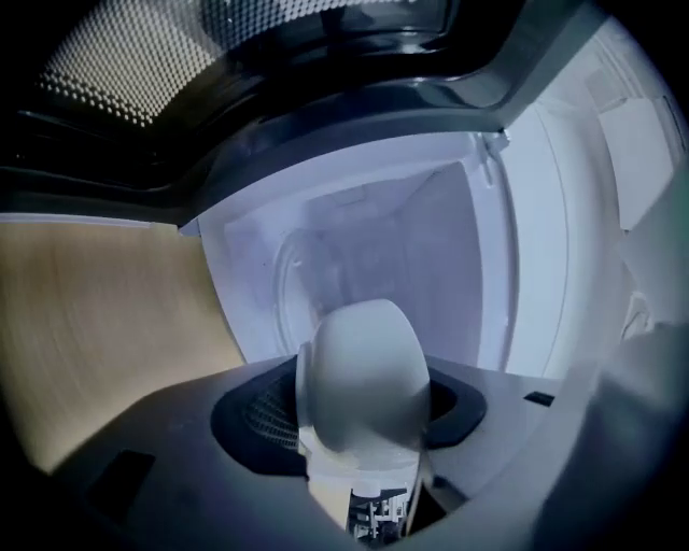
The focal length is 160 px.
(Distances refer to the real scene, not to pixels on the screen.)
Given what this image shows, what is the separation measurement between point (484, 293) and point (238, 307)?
18.1 cm

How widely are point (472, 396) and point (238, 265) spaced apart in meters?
0.16

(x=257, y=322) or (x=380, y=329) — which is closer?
(x=380, y=329)

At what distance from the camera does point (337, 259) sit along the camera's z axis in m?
0.35

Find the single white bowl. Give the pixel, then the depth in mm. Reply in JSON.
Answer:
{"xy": [365, 371], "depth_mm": 65}

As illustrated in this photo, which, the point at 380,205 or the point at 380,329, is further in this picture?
the point at 380,205

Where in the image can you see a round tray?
[282,292]

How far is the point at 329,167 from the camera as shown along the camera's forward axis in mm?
79

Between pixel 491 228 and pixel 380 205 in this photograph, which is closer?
pixel 491 228

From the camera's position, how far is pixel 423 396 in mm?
56

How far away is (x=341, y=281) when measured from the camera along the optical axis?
36.0 cm

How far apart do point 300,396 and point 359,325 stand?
4.6cm

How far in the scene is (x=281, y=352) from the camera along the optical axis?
140mm

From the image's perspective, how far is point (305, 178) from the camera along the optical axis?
0.08 meters

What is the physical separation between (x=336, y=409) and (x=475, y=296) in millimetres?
118

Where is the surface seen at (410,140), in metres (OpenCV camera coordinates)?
(0.033, -0.069, 0.066)

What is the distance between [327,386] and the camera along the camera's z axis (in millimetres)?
63

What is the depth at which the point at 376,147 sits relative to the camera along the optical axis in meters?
0.07

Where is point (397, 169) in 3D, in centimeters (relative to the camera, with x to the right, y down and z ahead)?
(3.0, -6.1, 8.2)
